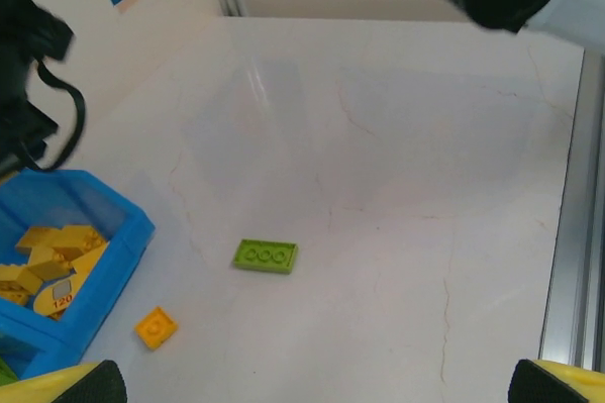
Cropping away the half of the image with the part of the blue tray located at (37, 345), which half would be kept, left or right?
right
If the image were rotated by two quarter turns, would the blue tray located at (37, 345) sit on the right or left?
right
